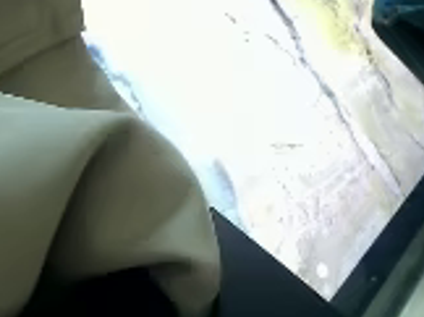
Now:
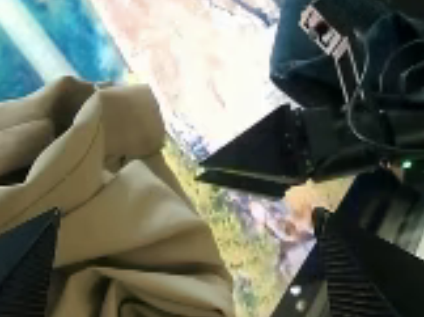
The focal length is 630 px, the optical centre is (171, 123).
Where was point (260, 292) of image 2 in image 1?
[341, 250]
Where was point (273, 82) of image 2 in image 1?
[371, 27]
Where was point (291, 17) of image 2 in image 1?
out of view
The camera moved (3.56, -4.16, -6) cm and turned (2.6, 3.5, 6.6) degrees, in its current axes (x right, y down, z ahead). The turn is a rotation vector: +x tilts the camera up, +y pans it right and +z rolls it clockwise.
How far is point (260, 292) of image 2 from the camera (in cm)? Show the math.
Match in image 1: (341, 250)
Lens distortion: small
Corrected for the turn = (341, 250) rotated by (-2.6, -3.5, -6.6) degrees = (317, 260)
Parallax in x = 317 - 260 = 57 px
Pixels from centre = 317 - 171 = 146 px
Depth = (focal length * move right - pixels from centre * move ahead) / parallax = (630 * 3.56 - 146 * (-6)) / 57 = (2242.8 - (-876)) / 57 = 3118.8 / 57 = 54.7 cm
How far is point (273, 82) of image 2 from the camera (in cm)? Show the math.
Match in image 1: (371, 27)
Lens distortion: small
Corrected for the turn = (371, 27) rotated by (-2.6, -3.5, -6.6) degrees = (318, 38)
Parallax in x = 318 - 273 = 45 px
Pixels from centre = 318 - 171 = 147 px
Depth = (focal length * move right - pixels from centre * move ahead) / parallax = (630 * 3.56 - 147 * (-6)) / 45 = (2242.8 - (-882)) / 45 = 3124.8 / 45 = 69.4 cm
